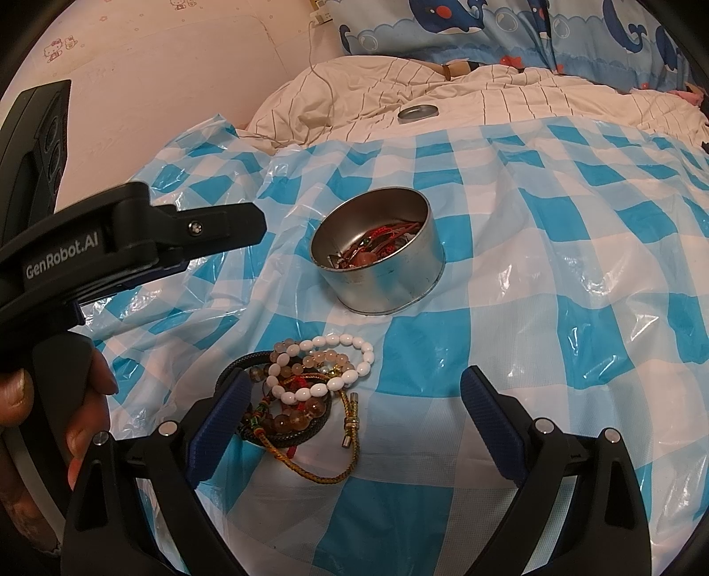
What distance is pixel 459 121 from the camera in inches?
16.20

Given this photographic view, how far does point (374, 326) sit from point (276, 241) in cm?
13.1

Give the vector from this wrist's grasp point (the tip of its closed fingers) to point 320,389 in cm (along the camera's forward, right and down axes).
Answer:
(1.2, -2.1, 1.3)

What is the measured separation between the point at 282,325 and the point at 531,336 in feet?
0.576

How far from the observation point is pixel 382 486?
10.2 centimetres

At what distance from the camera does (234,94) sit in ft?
2.187

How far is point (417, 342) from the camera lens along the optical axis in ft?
0.514

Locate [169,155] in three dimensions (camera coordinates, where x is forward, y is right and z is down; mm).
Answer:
(359, -337, -256)

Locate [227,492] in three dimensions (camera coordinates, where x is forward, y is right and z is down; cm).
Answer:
(11.3, -7.3, 11.2)

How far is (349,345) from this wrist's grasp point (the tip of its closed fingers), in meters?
0.051

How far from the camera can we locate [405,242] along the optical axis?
0.670 ft

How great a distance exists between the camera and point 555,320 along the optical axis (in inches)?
4.69

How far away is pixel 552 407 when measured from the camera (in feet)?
0.316

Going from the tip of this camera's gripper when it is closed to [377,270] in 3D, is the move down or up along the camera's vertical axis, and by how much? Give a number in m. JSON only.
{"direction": "up", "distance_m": 0.052}

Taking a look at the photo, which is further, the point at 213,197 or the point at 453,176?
the point at 213,197

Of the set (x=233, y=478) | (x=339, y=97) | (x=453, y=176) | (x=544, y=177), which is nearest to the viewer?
(x=233, y=478)

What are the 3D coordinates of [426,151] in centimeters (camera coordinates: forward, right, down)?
(33.9, 9.9, -20.6)

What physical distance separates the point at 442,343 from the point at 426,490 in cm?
8.1

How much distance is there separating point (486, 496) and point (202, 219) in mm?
148

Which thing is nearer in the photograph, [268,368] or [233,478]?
[233,478]

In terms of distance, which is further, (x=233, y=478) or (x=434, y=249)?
(x=434, y=249)

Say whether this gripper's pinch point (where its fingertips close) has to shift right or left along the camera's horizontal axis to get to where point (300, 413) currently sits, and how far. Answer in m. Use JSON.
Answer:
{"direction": "left", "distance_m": 0.031}

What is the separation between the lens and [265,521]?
0.098 metres

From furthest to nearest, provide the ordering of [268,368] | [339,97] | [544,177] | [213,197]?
[339,97] > [213,197] > [544,177] > [268,368]

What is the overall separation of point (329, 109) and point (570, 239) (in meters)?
0.716

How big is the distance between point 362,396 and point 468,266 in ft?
0.369

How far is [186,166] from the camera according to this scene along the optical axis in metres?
0.369
